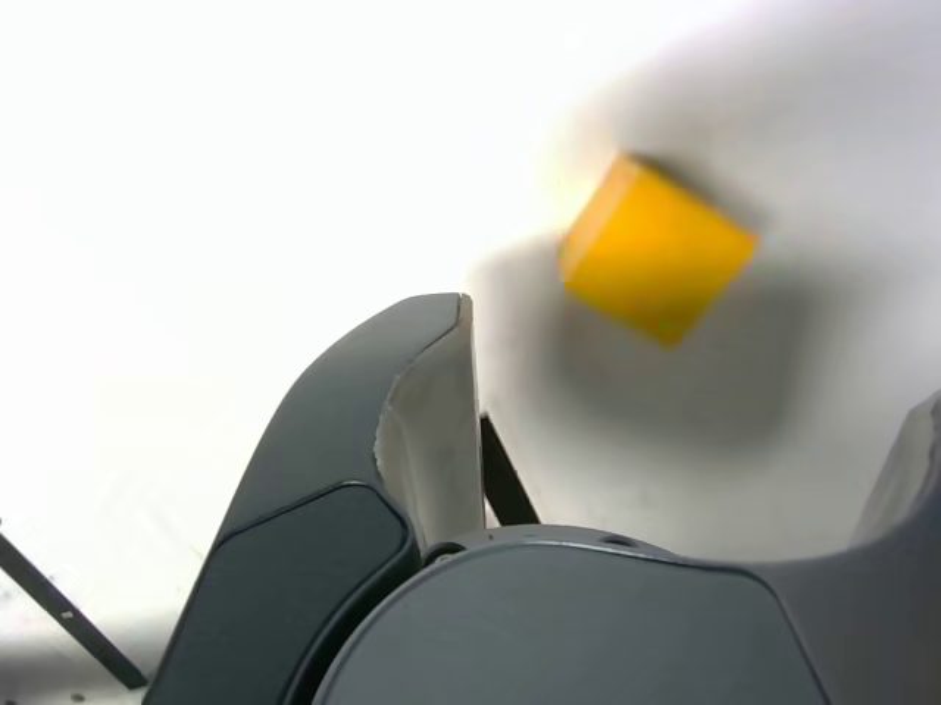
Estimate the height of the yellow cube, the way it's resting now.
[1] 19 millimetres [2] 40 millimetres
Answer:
2
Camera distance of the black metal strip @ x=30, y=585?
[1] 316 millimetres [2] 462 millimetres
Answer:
1
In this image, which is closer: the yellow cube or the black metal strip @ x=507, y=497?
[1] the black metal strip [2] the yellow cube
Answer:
2
